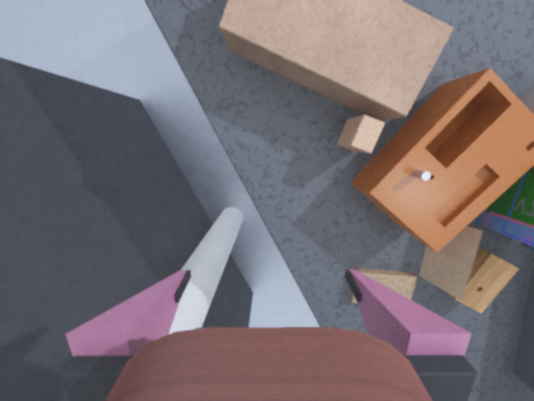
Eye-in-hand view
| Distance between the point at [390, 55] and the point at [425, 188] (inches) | 4.6 |
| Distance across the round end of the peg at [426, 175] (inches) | 0.3 |
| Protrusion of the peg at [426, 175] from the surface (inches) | 0.6 |
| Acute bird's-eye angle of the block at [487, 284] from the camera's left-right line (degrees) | 62 |
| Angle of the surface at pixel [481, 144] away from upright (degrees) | 89 |
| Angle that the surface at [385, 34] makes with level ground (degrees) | 0 |
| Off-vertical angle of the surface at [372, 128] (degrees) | 90 |
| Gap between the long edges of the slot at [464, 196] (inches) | 0.7 |
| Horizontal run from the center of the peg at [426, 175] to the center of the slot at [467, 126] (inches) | 2.1 |
